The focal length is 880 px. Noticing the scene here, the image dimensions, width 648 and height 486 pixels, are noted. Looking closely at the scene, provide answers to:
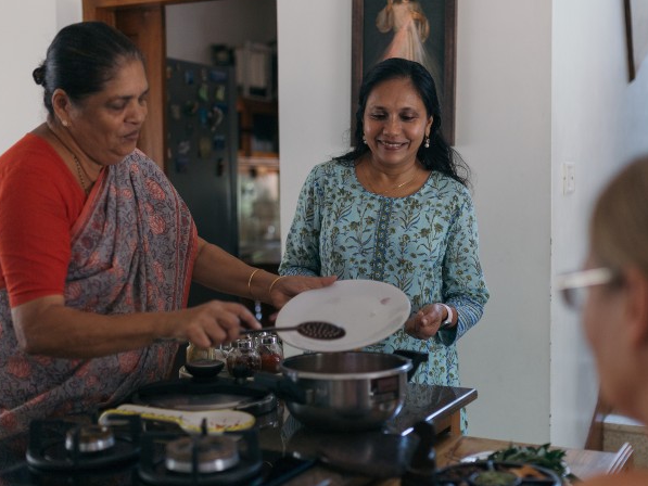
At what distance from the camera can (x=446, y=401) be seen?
5.16 ft

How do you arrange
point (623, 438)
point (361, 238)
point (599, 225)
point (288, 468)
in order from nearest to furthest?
point (599, 225)
point (288, 468)
point (361, 238)
point (623, 438)

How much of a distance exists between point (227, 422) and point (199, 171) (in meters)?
3.06

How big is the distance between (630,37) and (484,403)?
5.66 feet

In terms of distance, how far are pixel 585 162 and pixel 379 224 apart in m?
1.12

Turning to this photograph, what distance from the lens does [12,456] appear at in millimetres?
1339

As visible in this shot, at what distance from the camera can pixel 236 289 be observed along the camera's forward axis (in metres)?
1.92

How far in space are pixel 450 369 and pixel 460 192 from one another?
43cm

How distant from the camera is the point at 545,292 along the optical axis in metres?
2.55

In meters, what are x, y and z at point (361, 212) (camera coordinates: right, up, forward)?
(0.09, 0.07, 2.10)

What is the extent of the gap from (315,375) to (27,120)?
94.8 inches

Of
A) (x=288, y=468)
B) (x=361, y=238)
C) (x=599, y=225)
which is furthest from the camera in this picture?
(x=361, y=238)

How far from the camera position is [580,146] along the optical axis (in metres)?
2.82

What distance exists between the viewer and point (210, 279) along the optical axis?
194 cm

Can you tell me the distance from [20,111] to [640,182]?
3022 millimetres

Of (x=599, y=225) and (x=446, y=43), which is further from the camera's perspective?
(x=446, y=43)

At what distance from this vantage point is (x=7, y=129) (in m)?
3.39

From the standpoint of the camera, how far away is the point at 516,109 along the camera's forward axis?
2555 millimetres

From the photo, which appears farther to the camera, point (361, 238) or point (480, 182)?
point (480, 182)

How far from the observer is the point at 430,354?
2.06m

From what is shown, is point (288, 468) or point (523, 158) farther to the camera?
point (523, 158)

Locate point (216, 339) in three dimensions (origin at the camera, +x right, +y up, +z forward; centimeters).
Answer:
(-17, -15, 139)

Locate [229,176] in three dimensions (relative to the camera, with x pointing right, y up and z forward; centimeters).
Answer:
(-50, 35, 467)
